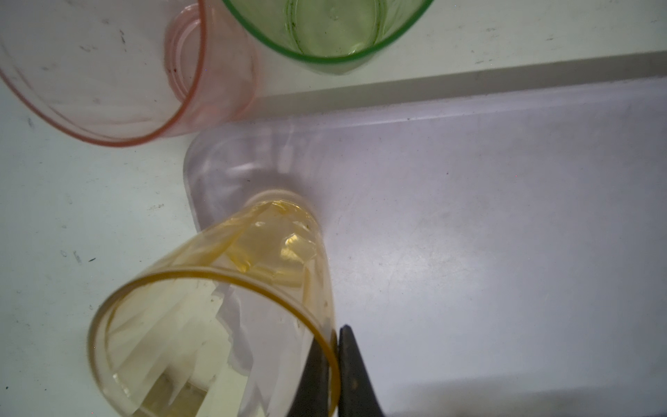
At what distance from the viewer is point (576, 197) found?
0.150 meters

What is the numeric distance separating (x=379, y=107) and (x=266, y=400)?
0.149 m

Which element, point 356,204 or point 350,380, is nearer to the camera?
point 350,380

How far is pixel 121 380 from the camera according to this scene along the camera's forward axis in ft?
0.278

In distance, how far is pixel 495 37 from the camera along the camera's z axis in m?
0.129

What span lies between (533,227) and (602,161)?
5.2 centimetres

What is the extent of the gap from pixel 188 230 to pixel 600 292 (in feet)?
0.993

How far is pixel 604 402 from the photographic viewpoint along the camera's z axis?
19.9 cm

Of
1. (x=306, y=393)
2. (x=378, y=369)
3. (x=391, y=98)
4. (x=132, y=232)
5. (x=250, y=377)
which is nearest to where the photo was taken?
(x=306, y=393)

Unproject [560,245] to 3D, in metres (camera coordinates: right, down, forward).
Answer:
(0.156, 0.027, 0.160)

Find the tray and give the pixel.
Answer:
[469,216]

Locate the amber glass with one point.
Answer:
(216,307)

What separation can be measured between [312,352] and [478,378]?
0.652 ft

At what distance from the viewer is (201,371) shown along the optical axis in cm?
10.8

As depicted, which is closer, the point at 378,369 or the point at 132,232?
the point at 132,232

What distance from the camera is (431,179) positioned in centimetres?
15.1

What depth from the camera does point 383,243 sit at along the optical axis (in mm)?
166

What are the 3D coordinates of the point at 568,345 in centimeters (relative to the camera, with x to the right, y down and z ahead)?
(18.5, 10.5, 18.4)

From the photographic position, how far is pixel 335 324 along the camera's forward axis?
7.26 inches
